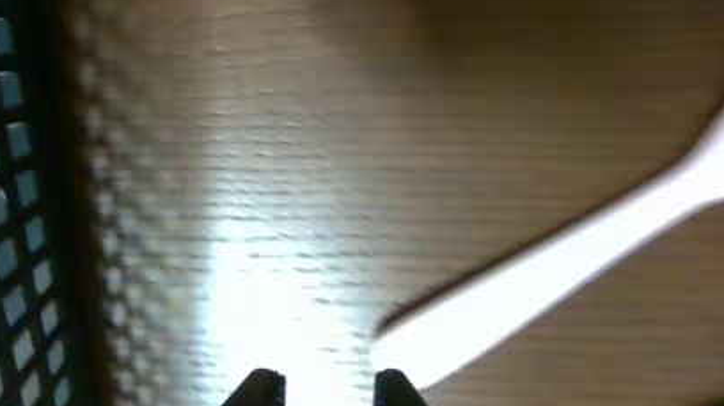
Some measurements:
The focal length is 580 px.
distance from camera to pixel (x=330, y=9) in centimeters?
14.9
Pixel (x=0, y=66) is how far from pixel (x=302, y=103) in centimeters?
7.5
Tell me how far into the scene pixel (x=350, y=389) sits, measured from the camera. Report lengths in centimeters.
18.4
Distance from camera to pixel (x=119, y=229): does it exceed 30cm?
No.
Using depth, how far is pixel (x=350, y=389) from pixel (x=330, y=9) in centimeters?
11.5
